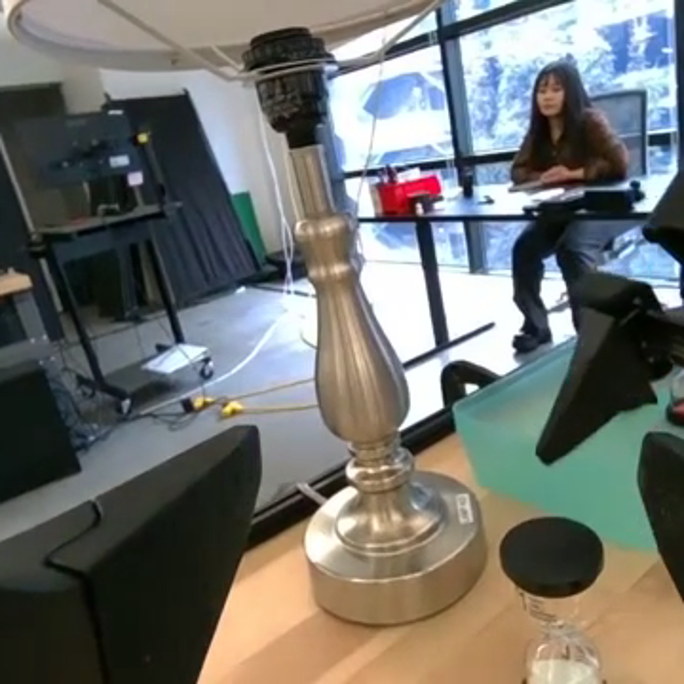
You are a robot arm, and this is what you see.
The side offset from the fingertips to the teal tray at (x=580, y=487) works out to 12.2 cm to the right.
The side offset from the fingertips to the small hourglass at (x=550, y=551) works out to 6.3 cm to the right.
Seen from the wrist camera, the small hourglass at (x=550, y=551) sits off the gripper axis vertically, at 12.8 cm down.
In the gripper's frame, the teal tray at (x=580, y=487) sits relative to its pointing line, up or down, at 18.2 cm down.
Projected onto the approach axis, the distance from the fingertips to the small hourglass at (x=550, y=551) comes to 13.5 cm.
The remaining forward travel before the fingers are even with the teal tray at (x=580, y=487) is 27.4 cm.
